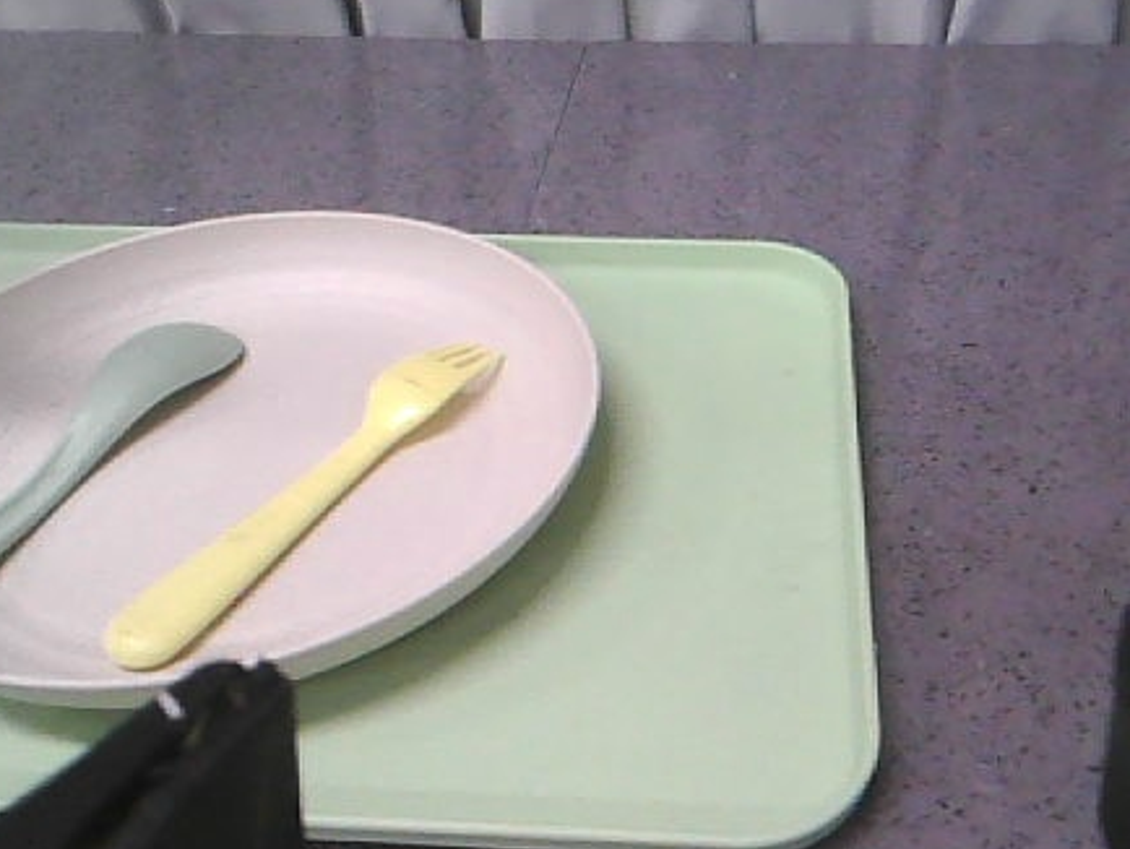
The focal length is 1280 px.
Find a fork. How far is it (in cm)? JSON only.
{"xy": [149, 631], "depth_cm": 35.1}
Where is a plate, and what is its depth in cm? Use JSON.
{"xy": [329, 292], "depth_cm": 47.1}
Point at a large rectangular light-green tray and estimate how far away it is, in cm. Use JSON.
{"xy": [654, 688], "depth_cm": 33.4}
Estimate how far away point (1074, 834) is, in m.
0.301
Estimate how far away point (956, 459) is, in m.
0.410
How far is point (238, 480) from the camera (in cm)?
40.0
